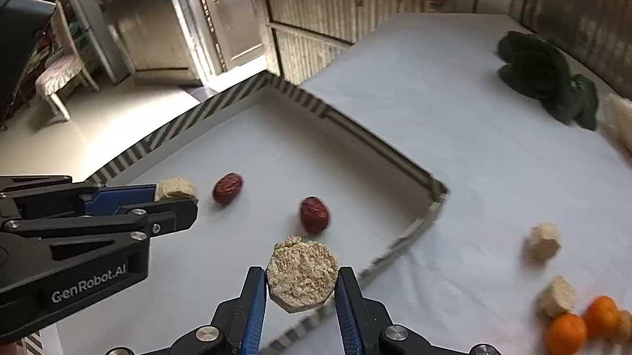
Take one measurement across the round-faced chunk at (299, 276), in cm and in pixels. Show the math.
Physical size ≈ 3.1 cm
Edge pixels: (288, 312), (312, 240)
Size in pixels = √((312 − 288)² + (312 − 240)²) = 76 px
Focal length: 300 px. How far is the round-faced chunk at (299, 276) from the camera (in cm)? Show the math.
Depth = focal length × physical size / size in pixels = 300 × 3.1 / 76 = 12.2 cm
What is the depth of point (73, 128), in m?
1.91
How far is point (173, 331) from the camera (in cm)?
18.1
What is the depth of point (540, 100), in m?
0.27
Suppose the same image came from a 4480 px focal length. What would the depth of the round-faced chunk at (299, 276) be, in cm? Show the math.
Depth = focal length × physical size / size in pixels = 4480 × 3.1 / 76 = 182.7 cm
